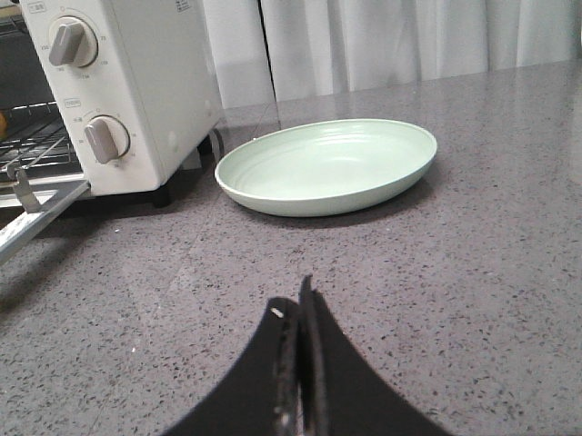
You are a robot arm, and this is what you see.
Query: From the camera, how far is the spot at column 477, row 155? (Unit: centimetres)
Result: About 41.1 cm.
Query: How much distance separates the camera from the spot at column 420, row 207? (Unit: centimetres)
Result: About 33.8 cm.
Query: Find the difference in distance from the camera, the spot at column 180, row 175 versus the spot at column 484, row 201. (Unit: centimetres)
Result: About 15.6 cm.
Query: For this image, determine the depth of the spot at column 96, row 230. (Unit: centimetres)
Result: About 39.5 cm.
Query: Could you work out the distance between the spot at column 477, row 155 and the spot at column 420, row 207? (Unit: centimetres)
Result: About 11.4 cm.
